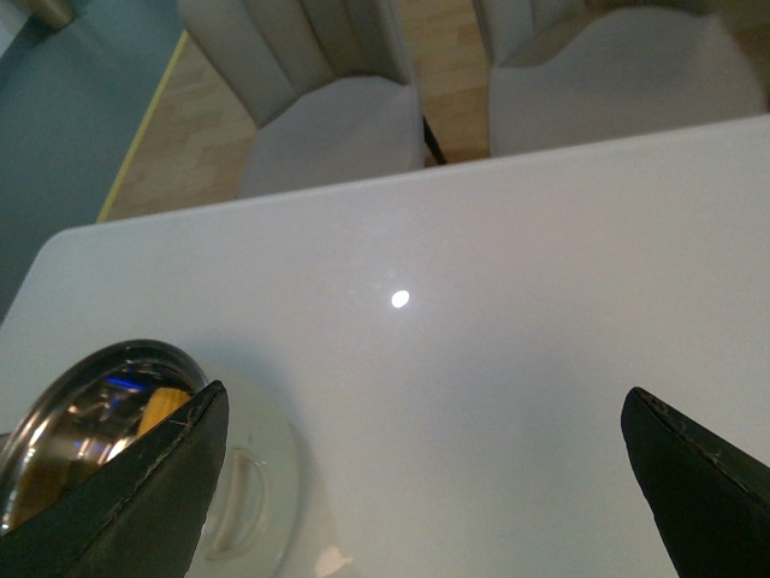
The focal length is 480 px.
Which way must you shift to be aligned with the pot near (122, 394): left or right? left
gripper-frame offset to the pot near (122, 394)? Left: 25.6 centimeters; down: 23.5 centimeters; forward: 26.3 centimeters
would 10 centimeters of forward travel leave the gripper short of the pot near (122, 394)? Yes
